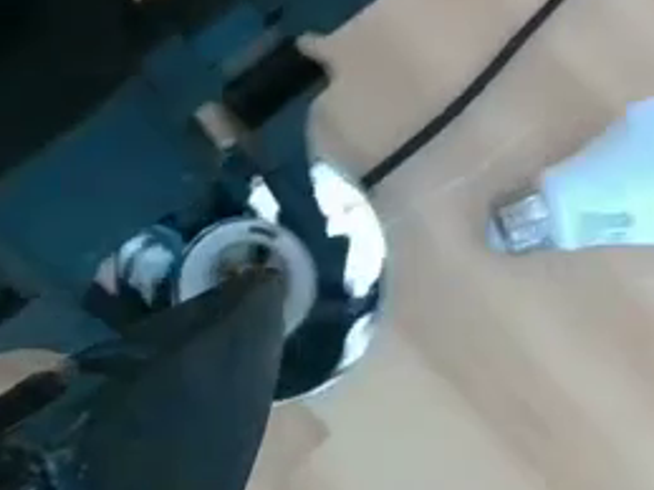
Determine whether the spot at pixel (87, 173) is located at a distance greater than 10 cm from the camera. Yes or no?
Yes
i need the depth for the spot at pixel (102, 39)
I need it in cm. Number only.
16.2
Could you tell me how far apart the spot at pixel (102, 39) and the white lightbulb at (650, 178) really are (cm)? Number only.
20.4
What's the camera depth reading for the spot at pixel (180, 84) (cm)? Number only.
17.0
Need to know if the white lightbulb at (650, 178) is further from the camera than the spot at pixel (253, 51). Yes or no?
Yes
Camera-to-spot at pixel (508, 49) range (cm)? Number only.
32.1
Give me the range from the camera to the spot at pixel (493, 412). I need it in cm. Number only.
31.9
